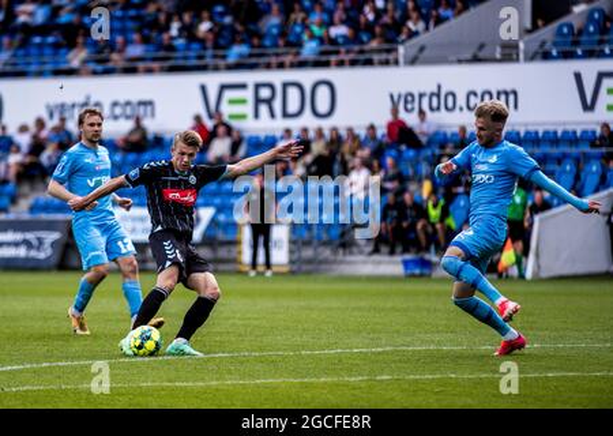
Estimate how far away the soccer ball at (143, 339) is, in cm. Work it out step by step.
Edges: (128, 340), (161, 340)
Real span ≈ 31.2 cm
Span in pixels = 161 - 128 = 33 px
Focal length ≈ 1260 px
Distance = focal length × real span / span in pixels = 1260 × 31.2 / 33 = 1191.3 cm
